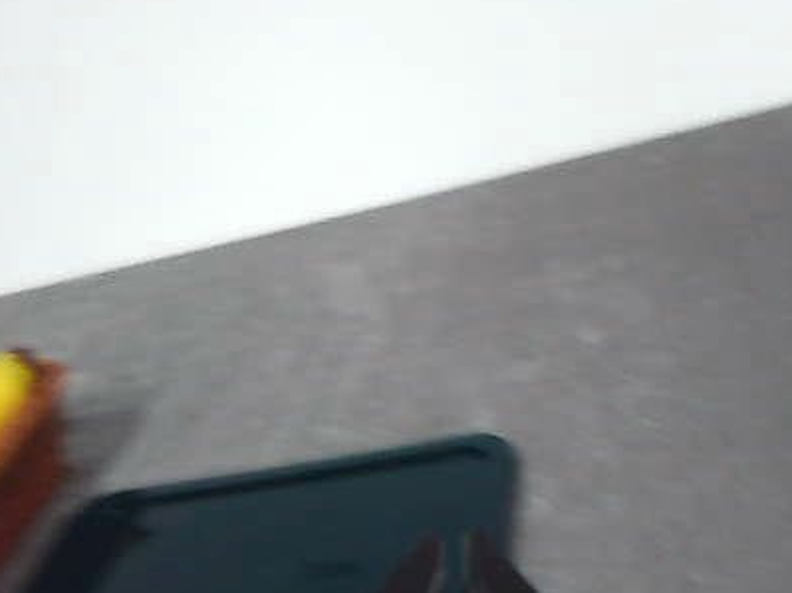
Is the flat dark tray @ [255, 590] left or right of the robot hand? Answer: Left
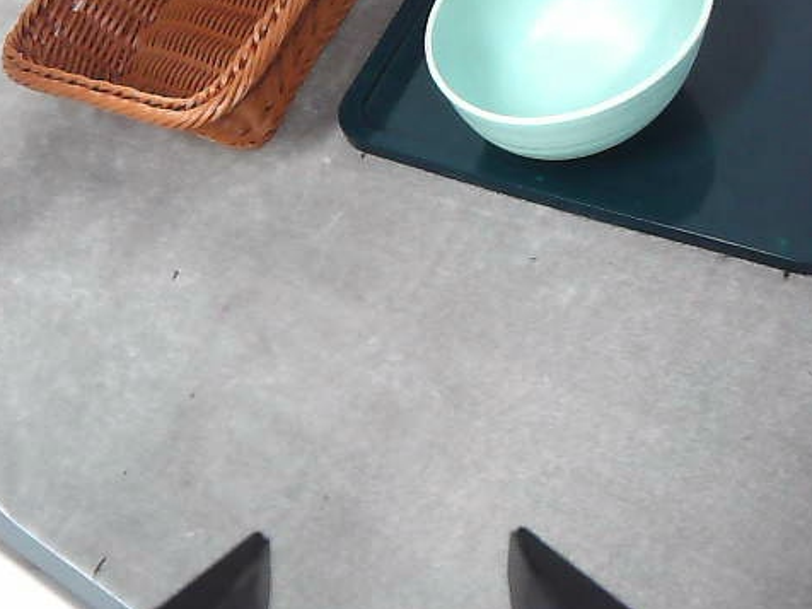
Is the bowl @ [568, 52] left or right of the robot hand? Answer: Right
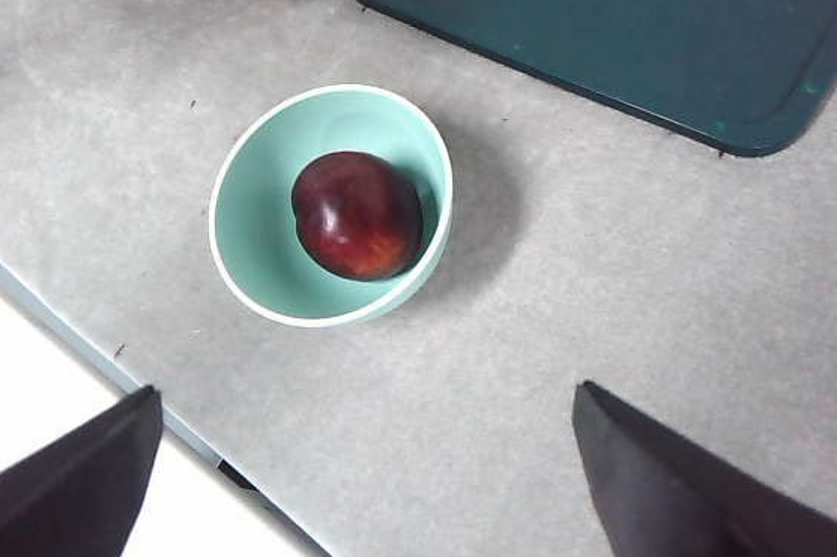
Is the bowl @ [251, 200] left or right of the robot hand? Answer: Left
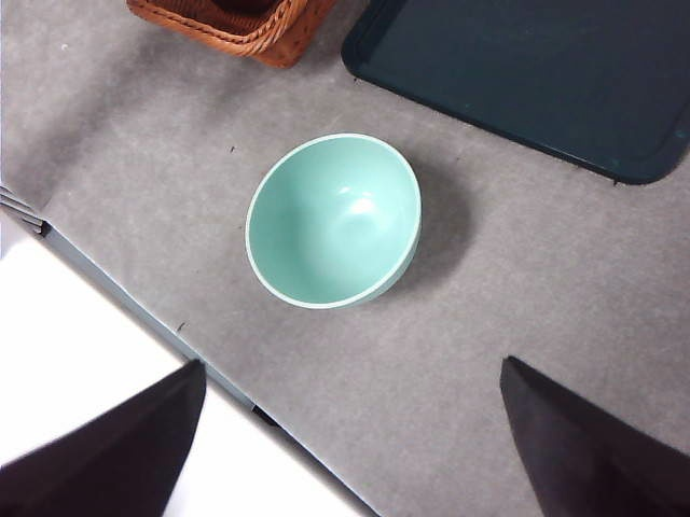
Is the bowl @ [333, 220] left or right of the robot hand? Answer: Left
